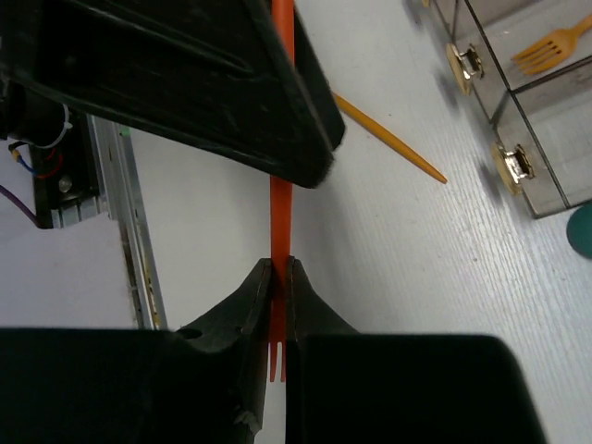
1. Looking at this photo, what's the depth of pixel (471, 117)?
28.6 cm, roughly.
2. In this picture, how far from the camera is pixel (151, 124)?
It's 9.7 cm away.
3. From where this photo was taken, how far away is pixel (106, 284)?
That's 39.4 cm.
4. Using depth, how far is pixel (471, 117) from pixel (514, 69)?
Estimated: 4.5 cm.
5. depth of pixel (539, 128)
About 26.7 cm from the camera.
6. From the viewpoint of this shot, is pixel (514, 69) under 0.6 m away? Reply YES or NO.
YES.
